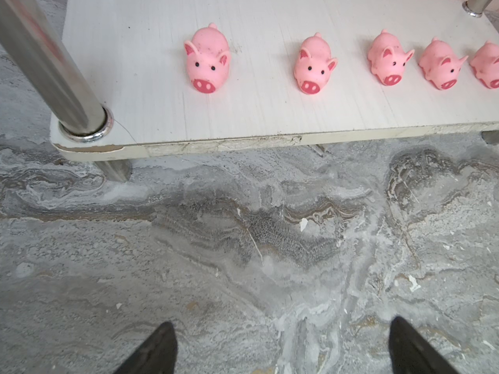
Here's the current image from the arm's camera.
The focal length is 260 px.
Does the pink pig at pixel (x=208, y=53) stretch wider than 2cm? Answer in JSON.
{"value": true}
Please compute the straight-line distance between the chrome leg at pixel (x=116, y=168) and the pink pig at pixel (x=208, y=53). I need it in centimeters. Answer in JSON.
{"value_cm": 11.3}
